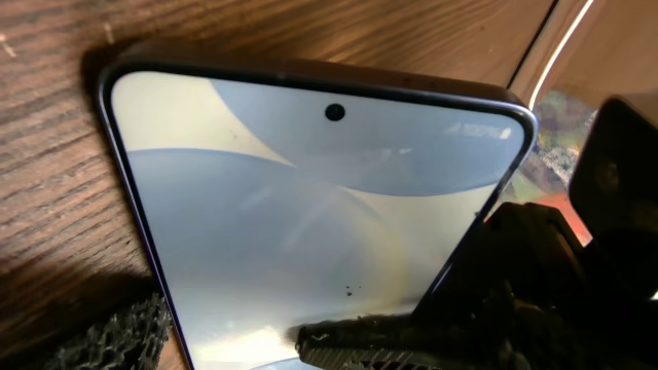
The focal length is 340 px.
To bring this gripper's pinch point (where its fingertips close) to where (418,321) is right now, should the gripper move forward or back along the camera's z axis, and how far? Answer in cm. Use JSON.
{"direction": "forward", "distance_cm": 2.0}

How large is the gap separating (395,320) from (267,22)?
10.0 centimetres

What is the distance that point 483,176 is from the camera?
0.244ft

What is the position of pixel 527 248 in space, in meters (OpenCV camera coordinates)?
(0.077, 0.024, 0.129)

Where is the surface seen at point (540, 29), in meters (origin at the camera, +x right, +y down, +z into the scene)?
(0.191, -0.142, 0.300)

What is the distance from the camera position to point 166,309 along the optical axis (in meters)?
0.095

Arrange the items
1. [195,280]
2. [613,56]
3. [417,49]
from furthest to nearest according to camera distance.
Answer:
[613,56], [417,49], [195,280]

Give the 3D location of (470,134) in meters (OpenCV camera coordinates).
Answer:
(0.028, -0.010, 0.067)

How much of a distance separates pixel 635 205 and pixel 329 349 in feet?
0.326

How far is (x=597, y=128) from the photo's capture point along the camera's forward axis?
101 millimetres

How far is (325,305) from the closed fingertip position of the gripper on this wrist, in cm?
1.3

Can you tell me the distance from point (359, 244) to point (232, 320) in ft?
0.169

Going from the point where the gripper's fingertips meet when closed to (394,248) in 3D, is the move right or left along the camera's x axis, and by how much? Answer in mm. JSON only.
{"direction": "right", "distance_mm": 18}

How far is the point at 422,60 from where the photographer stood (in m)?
0.147

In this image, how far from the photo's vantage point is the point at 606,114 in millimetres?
97

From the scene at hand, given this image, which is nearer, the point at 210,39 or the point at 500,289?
the point at 210,39

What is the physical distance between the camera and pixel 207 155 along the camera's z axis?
6.5 cm

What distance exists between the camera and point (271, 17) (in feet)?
0.244

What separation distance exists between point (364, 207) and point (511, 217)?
0.301 ft

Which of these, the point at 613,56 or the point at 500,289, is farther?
the point at 613,56

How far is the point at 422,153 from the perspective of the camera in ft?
0.227

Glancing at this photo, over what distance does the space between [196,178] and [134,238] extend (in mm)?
26

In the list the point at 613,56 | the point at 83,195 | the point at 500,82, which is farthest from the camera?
the point at 613,56

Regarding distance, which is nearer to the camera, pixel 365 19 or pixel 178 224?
pixel 178 224

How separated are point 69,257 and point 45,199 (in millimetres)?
16

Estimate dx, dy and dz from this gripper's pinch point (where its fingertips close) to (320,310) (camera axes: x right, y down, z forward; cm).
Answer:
(-0.2, 0.7, 1.4)

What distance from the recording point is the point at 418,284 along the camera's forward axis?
10.3 cm
